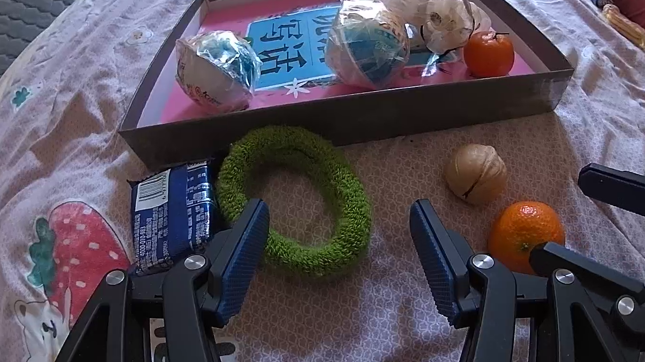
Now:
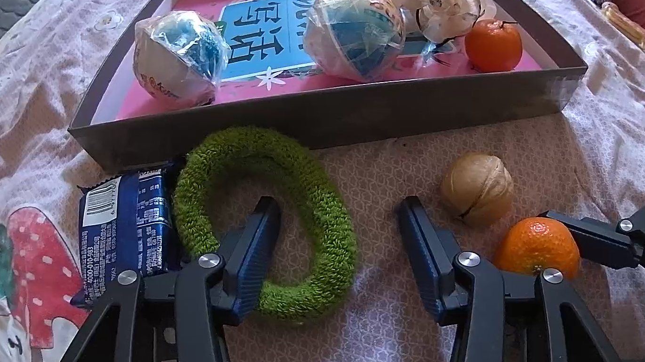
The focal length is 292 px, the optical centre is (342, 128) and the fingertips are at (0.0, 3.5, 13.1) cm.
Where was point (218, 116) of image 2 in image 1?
[252, 119]
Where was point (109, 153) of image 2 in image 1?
[153, 152]
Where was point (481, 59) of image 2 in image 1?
[477, 66]
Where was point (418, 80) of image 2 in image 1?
[423, 87]
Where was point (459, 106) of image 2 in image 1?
[457, 107]
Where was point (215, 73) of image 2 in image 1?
[252, 84]
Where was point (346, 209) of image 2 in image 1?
[363, 187]
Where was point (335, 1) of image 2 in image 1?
[350, 22]
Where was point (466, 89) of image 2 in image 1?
[464, 92]
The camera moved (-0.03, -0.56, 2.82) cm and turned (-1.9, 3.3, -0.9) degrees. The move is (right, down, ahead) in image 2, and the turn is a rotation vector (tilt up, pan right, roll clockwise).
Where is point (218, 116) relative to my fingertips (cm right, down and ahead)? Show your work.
In image 1: (252, 119)
Lens distortion: too large to triangulate
Depth ~ 11.1 cm
Right of the camera ~ -5.1 cm
Down from the camera ~ -0.5 cm
From the fingertips = (right, down, depth) - fingertips = (-5.1, -0.5, 11.1) - (0.0, 3.5, 13.1) = (-5.1, -4.0, -2.0) cm
Would closing now pinch that exact spot? no
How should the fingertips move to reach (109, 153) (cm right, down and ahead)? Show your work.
In image 1: (153, 152)
Lens distortion: too large to triangulate
Depth ~ 11.7 cm
Right of the camera ~ -12.3 cm
Down from the camera ~ 1.3 cm
From the fingertips = (right, down, depth) - fingertips = (-12.3, 1.3, 11.7) - (0.0, 3.5, 13.1) = (-12.3, -2.2, -1.4) cm
Would closing now pinch that exact spot? no
